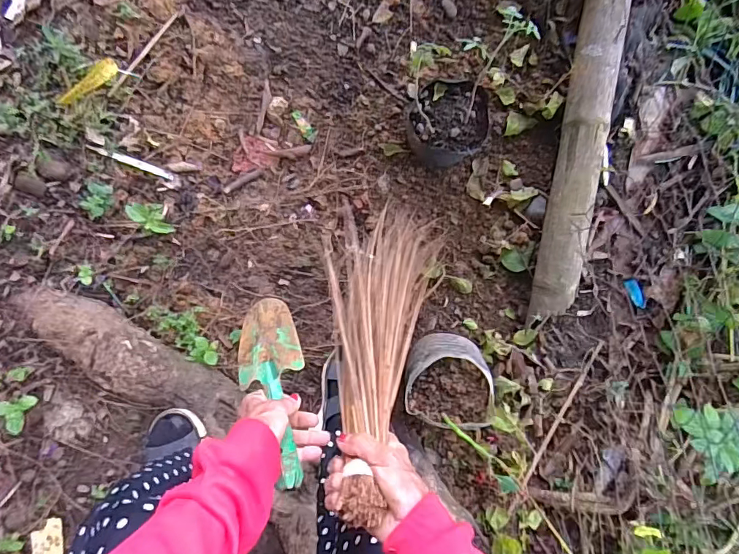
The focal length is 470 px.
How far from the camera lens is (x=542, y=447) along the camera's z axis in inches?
40.12

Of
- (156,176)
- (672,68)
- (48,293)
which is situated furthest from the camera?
(672,68)

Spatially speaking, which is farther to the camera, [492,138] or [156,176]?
[492,138]

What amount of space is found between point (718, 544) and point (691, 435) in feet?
0.87

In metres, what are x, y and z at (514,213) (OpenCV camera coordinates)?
(0.304, -0.132, 0.969)

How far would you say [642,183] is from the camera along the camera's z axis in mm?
999

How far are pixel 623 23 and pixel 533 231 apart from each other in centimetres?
40.4

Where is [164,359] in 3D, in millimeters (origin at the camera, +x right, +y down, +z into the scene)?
(-346, 139, 793)

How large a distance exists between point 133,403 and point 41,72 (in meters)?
0.56

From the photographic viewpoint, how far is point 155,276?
2.710 feet

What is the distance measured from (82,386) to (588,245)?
39.27 inches

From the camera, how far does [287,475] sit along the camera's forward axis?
413 mm

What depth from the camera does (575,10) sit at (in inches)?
36.71

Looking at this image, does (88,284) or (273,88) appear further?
(273,88)

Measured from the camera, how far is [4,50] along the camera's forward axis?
76.0 centimetres

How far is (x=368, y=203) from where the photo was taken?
915 mm

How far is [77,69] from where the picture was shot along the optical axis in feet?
2.51

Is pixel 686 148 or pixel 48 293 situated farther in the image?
pixel 686 148

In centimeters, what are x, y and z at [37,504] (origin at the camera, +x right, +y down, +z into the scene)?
(-56.0, 38.5, 79.5)

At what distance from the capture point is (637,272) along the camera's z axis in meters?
1.03

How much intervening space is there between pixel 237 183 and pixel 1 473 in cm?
63.0

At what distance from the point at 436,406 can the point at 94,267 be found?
638 millimetres

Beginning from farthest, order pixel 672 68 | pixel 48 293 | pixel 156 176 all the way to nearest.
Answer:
pixel 672 68 > pixel 156 176 > pixel 48 293
